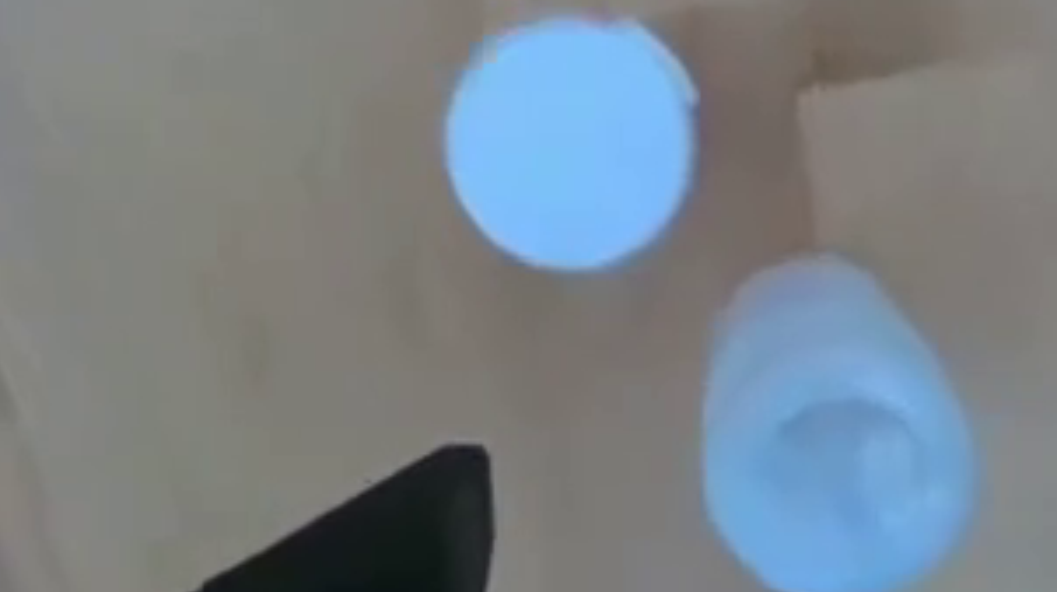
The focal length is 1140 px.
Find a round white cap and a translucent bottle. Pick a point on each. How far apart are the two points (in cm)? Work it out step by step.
Round white cap: pixel (572, 138), depth: about 11.9 cm
Translucent bottle: pixel (834, 432), depth: about 12.7 cm
Difference in the image plane: about 4.3 cm
Depth difference = 12.7 - 11.9 = 0.8 cm
Distance = sqrt(difference in the image plane^2 + depth difference^2) = sqrt(4.3^2 + 0.8^2) = 4.4 cm
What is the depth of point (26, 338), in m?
0.190
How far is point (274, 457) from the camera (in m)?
0.193
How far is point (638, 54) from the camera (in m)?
0.118
